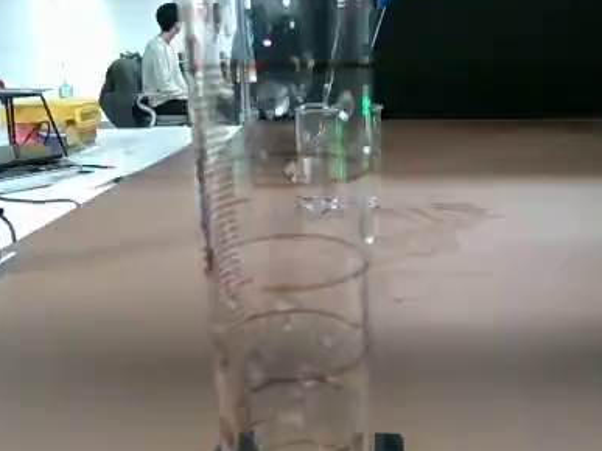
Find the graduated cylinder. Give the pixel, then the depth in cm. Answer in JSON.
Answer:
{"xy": [291, 243], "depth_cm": 9.3}

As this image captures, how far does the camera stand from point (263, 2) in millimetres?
86

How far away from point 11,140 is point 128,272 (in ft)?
2.54

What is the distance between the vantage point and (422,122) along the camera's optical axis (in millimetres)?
1586

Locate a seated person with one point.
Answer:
(164,67)

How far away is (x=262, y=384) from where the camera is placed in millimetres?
101

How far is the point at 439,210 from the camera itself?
71.7cm

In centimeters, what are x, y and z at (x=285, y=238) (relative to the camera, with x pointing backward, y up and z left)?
(-9.3, -0.2, 0.2)

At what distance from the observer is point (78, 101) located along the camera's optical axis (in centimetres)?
129.7

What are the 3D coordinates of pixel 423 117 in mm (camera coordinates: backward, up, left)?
(-1653, 294, -338)

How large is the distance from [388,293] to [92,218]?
41.4 centimetres

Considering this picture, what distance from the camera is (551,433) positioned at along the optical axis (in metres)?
0.29

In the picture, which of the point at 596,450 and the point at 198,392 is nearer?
the point at 596,450

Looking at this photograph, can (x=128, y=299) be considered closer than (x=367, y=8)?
No

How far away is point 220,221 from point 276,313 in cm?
1.7

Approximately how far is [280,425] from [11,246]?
0.61 metres

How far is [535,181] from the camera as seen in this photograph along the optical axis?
2.789 ft

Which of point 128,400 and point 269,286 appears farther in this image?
point 128,400

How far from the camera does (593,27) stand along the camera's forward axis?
155.7cm
